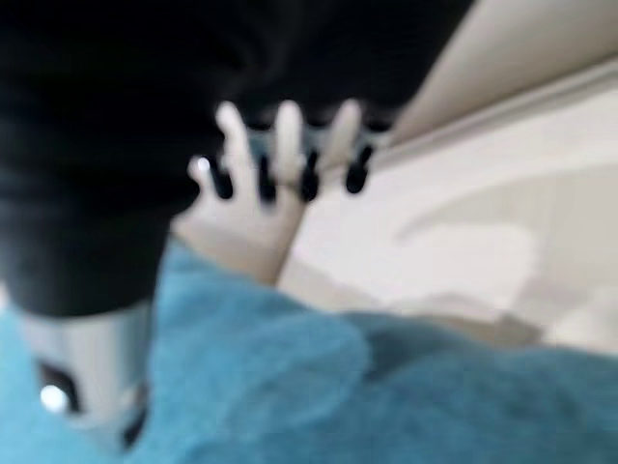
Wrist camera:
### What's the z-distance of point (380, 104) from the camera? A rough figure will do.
85 millimeters

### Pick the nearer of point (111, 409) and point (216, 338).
Point (111, 409)

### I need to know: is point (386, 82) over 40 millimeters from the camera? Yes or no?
Yes

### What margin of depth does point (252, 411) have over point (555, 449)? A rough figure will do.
26 millimeters

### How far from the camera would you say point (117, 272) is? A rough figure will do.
56 millimeters

